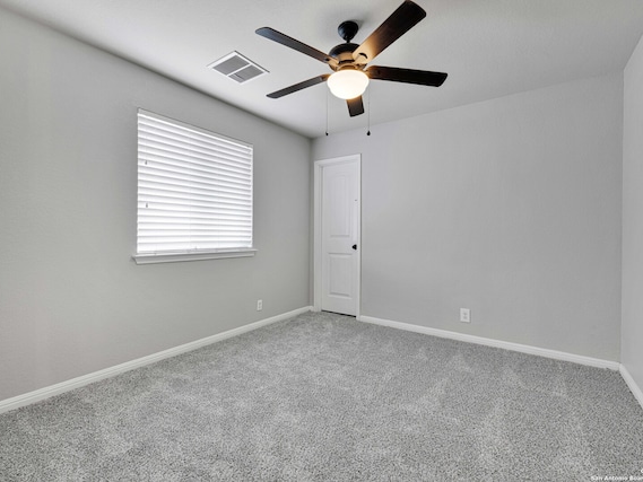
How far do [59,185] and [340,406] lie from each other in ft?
7.88

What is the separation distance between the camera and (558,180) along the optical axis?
110 inches

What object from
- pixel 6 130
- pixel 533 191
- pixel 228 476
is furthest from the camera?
pixel 533 191

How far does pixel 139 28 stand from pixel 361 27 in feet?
4.82

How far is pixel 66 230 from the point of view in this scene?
2233mm

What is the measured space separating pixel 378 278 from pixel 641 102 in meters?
2.72

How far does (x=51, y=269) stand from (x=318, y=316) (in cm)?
284

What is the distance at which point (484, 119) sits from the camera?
316cm

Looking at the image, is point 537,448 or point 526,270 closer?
point 537,448

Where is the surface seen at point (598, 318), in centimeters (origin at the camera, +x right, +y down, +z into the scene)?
(234, 66, 264)

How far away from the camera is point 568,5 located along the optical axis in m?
1.84

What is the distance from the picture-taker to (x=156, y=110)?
2744 millimetres

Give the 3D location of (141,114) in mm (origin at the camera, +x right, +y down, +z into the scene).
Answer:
(-1478, -1041, 2643)

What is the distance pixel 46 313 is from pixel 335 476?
6.91 ft

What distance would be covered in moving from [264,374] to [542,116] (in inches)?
130

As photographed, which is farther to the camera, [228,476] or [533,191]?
[533,191]

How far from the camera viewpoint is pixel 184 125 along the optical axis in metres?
2.94

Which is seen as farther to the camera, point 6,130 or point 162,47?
point 162,47

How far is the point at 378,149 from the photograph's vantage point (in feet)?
12.8

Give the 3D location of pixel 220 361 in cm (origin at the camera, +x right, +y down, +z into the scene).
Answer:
(-87, 105, 275)

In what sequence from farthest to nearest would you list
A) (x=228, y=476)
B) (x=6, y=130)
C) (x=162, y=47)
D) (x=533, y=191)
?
1. (x=533, y=191)
2. (x=162, y=47)
3. (x=6, y=130)
4. (x=228, y=476)

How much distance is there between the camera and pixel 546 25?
79.1 inches

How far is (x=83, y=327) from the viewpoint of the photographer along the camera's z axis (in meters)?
2.32
